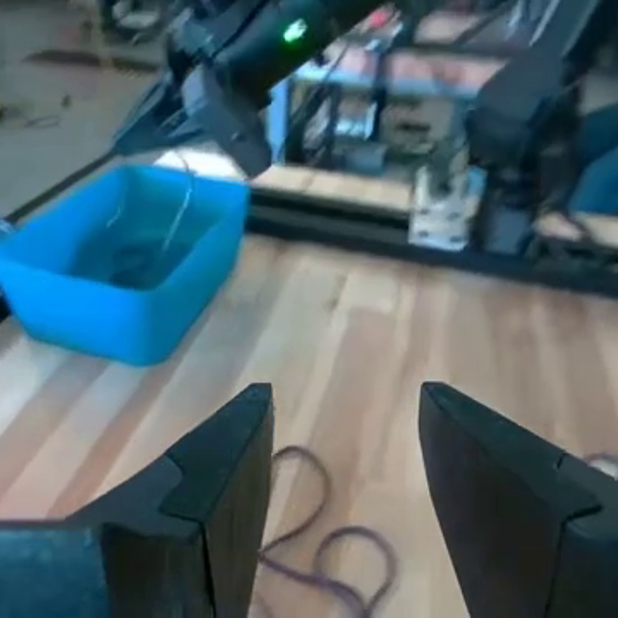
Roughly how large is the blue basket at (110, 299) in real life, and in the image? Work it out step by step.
True size ≈ 15.6 cm
Edge pixels: (11, 236), (224, 282)
Size in the image = sqrt((224 - 11)^2 + (282 - 236)^2) = 218 px
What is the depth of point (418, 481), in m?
0.317
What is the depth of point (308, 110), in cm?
214.8
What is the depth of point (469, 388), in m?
0.385
